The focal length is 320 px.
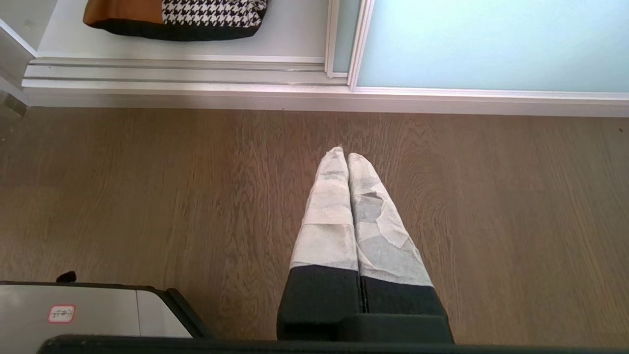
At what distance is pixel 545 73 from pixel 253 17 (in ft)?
2.219

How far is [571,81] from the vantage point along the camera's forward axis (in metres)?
0.754

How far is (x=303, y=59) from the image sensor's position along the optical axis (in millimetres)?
816

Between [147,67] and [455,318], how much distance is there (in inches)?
36.98

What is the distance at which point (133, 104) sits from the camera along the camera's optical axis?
822mm

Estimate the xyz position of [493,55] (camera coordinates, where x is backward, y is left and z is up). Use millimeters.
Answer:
(-669, -370, 261)

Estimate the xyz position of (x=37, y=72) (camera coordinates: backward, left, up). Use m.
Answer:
(-0.776, 0.696, 0.265)

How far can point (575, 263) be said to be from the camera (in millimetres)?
745

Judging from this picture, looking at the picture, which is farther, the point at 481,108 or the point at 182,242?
the point at 481,108

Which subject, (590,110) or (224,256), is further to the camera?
(590,110)

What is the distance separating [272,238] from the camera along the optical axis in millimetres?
726

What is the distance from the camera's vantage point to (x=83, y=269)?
687mm

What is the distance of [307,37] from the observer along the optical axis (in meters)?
0.833

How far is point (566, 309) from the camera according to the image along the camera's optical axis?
709mm

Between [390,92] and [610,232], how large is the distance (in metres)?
0.636

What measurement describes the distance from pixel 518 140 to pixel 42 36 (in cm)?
126.6

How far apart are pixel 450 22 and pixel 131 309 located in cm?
70.6

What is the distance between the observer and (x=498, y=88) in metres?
0.775

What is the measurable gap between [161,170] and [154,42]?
0.340m

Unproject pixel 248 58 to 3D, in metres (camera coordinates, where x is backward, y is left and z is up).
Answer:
(-0.815, 0.181, 0.310)

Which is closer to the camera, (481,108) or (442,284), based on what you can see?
(442,284)
